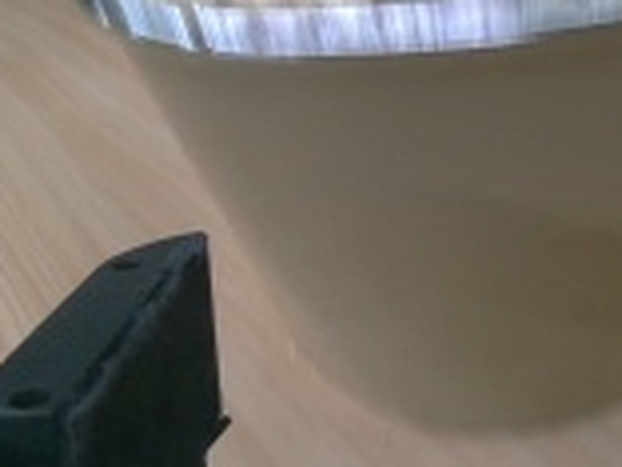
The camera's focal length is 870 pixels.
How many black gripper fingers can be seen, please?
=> Just one.
The spot at pixel (13, 81) farther than the cup at (496, 201) by in centimetres? Round it. Format: JSON
=> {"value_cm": 20}
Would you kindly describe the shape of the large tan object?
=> It is round and cup-like, narrowing from its rim towards its base.
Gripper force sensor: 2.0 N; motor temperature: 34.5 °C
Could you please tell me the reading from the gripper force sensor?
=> The gripper force sensor reads 2.0 N.
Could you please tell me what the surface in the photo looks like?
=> It is a light brown surface with a wood-grain pattern.
From the camera's point of view, is the spot at pixel (229, 129) or the spot at pixel (197, 353) farther away? Format: JSON
=> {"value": "spot at pixel (229, 129)"}
Can you see whether the spot at pixel (65, 345) or the spot at pixel (273, 193) is farther from the camera? Format: JSON
=> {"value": "spot at pixel (273, 193)"}
